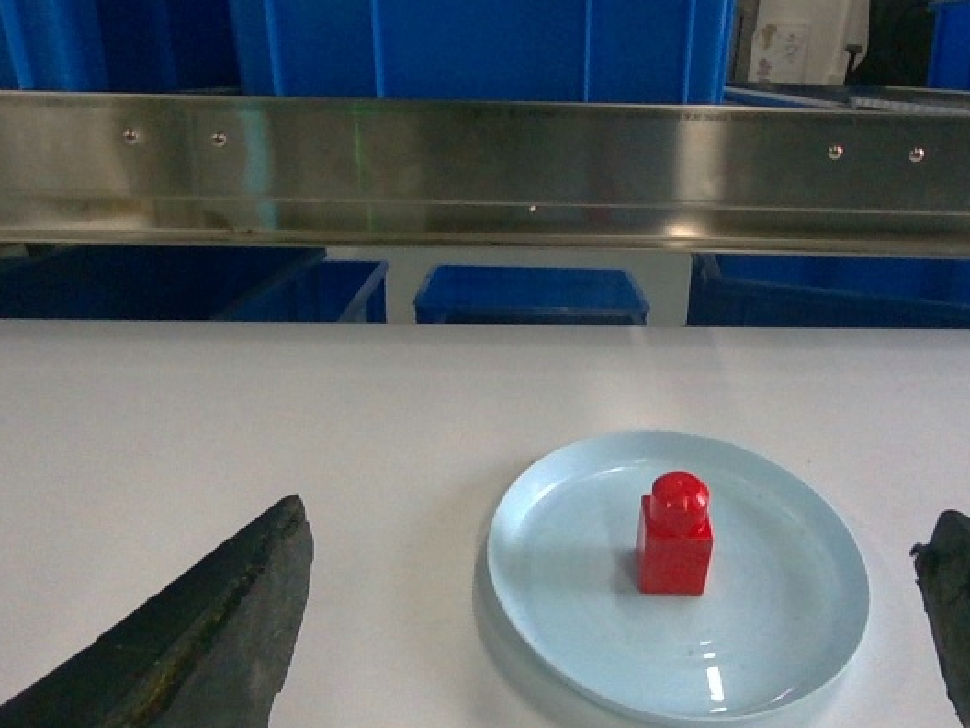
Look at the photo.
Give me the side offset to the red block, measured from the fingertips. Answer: 4.5 cm to the right
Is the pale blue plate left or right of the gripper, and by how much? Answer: 0.8 cm to the left
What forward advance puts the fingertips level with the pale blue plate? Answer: 16.1 cm
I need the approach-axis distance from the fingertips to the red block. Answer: 17.3 cm
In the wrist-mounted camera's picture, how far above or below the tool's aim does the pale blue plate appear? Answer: 20.3 cm down
